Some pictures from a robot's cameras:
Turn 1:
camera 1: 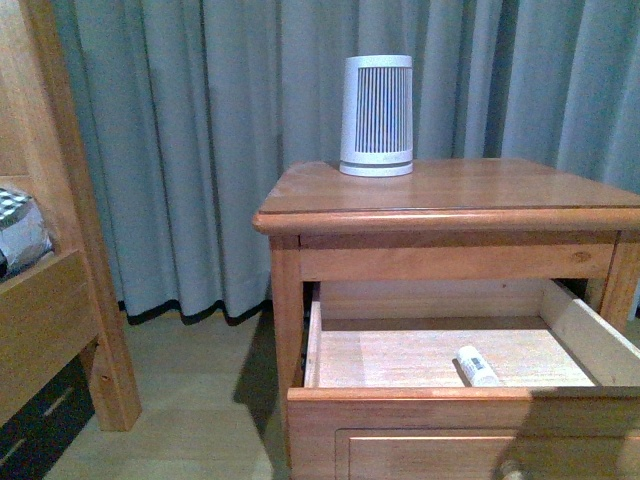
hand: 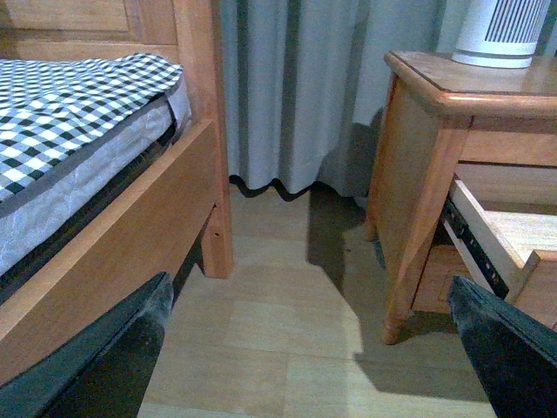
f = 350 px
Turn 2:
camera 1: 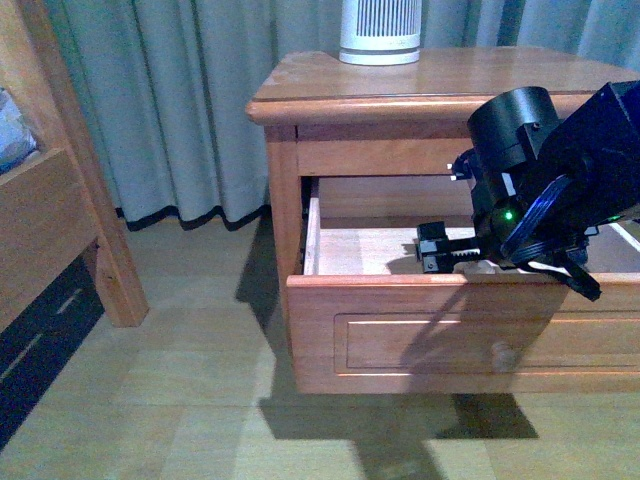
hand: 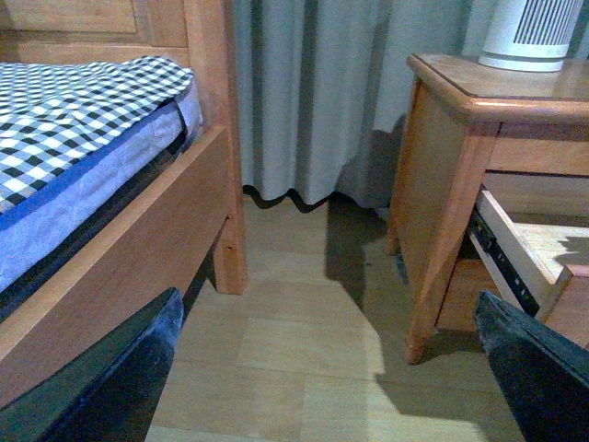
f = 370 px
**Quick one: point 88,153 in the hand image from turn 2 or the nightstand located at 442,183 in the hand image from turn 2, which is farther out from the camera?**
It would be the nightstand located at 442,183 in the hand image from turn 2.

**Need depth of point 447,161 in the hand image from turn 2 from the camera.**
Close to 496 millimeters.

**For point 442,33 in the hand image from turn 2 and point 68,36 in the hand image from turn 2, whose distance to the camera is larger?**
Looks like point 442,33 in the hand image from turn 2.

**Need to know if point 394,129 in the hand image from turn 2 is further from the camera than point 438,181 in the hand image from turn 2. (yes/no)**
yes

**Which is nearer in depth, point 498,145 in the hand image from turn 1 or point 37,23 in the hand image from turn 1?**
That's point 498,145 in the hand image from turn 1.

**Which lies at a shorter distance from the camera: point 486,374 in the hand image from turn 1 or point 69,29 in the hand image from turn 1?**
That's point 486,374 in the hand image from turn 1.

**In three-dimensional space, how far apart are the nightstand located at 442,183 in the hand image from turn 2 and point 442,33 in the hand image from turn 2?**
That's roughly 512 millimeters.

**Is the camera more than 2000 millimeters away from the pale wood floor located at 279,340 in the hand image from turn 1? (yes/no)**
no

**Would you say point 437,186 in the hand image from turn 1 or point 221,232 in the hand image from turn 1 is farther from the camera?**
Point 221,232 in the hand image from turn 1 is further away.

